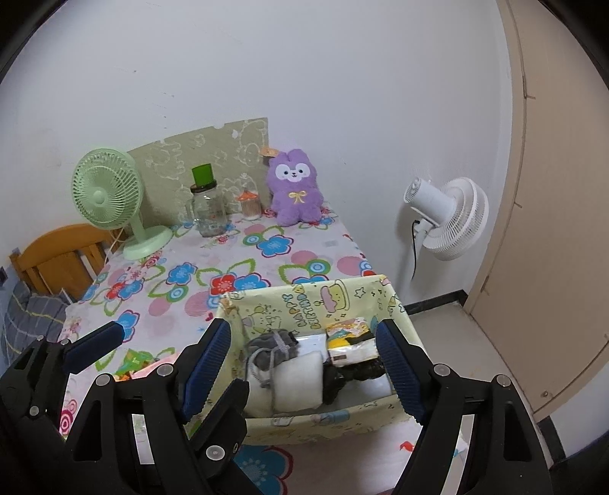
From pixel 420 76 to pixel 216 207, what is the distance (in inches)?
30.35

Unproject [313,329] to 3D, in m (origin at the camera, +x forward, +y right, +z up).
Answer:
(0.292, 0.014, -0.088)

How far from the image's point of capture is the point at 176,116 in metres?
0.505

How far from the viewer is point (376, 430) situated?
7.74 inches

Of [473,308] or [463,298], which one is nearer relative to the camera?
[473,308]

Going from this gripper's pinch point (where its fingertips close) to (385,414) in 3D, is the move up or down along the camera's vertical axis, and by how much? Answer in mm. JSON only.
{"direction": "down", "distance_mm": 91}

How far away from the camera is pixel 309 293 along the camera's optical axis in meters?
0.264

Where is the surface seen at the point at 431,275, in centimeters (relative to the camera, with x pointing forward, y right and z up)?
(105.9, 65.0, -7.1)

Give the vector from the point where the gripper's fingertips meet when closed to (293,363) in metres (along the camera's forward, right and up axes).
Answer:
(0.109, -0.011, -0.074)

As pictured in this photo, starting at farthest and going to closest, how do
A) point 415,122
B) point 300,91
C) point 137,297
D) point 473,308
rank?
point 473,308 > point 415,122 > point 300,91 > point 137,297

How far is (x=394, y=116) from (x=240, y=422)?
81.0 centimetres

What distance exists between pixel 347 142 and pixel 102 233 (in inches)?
34.46

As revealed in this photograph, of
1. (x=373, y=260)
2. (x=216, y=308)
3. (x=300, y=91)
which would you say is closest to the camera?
(x=216, y=308)

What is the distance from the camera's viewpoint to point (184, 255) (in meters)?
0.521

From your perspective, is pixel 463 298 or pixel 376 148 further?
pixel 463 298

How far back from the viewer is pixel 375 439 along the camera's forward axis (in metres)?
0.189

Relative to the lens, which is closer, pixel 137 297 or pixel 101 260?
pixel 137 297

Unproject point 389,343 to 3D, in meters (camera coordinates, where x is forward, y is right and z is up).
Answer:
(0.096, 0.039, -0.037)

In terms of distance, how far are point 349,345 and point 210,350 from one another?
0.164 metres

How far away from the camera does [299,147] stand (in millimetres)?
630

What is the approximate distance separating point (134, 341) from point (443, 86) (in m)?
1.108

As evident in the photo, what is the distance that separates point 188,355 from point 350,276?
36.6 cm

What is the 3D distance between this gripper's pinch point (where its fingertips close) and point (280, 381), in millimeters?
125

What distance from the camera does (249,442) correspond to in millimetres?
165

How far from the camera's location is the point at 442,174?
740mm

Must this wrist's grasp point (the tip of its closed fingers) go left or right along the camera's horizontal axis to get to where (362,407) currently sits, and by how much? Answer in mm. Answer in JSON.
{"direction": "right", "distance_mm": 43}

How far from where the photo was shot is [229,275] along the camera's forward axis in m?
0.448
